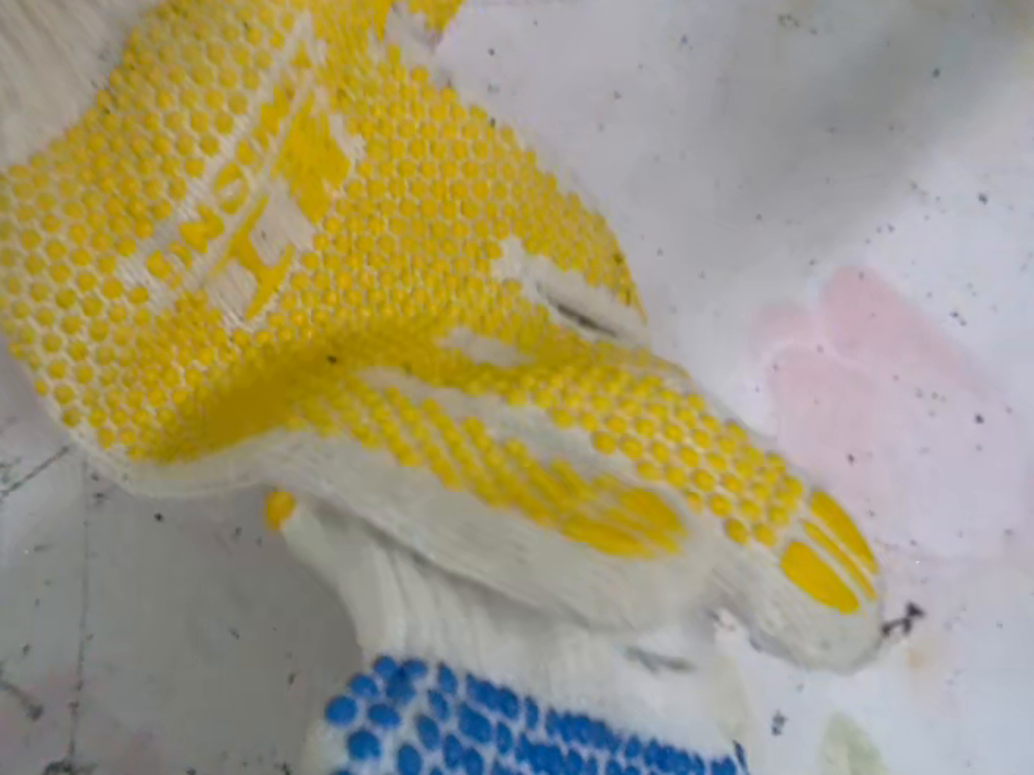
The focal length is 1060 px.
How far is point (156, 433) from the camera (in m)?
0.173
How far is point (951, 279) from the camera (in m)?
0.250
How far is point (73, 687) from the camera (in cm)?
20.6
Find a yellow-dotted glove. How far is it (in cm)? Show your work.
Pixel: (308, 293)
Edge pixels: (65, 426), (478, 108)
Apparent size = √((478 − 65)² + (426 − 108)²) = 521 px
True size ≈ 9.7 cm
Depth = focal length × true size ÷ apparent size = 1060 × 9.7 ÷ 521 = 19.7 cm
